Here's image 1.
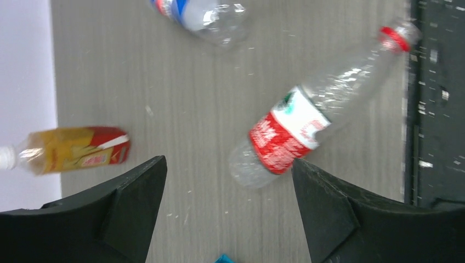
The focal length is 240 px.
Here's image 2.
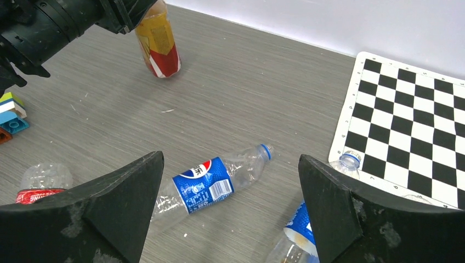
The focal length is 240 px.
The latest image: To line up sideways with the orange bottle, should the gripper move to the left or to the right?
left
